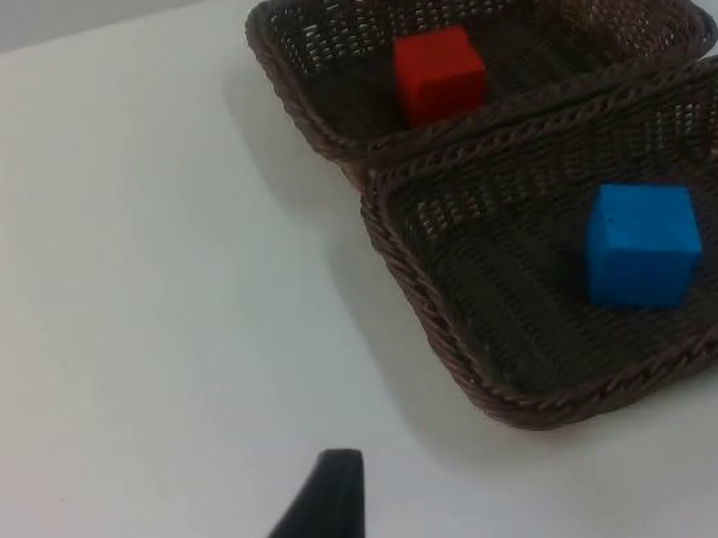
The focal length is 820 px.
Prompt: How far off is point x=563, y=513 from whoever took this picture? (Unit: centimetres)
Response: ~41.0 cm

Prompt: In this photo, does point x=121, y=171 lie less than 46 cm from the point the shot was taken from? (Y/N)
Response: N

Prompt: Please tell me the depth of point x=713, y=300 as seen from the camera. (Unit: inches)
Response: ~18.7 in

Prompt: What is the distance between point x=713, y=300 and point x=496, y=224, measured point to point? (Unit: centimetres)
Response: ~13.6 cm

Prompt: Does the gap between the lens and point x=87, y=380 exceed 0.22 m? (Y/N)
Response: Y

